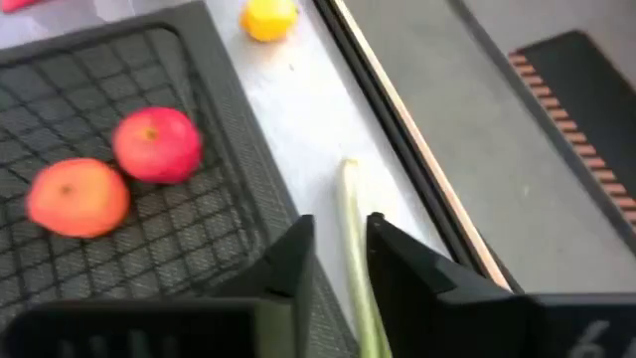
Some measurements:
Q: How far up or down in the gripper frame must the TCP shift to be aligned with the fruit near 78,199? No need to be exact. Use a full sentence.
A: In the gripper's own frame, the vertical correction needed to align with the fruit near 78,199 is 6 centimetres down.
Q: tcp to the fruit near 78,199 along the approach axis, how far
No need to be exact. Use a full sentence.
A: For the fingertips to be even with the fruit near 78,199, the arm must advance 15 centimetres.
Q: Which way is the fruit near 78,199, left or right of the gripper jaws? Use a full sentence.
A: Measured against the claw, the fruit near 78,199 lies left.
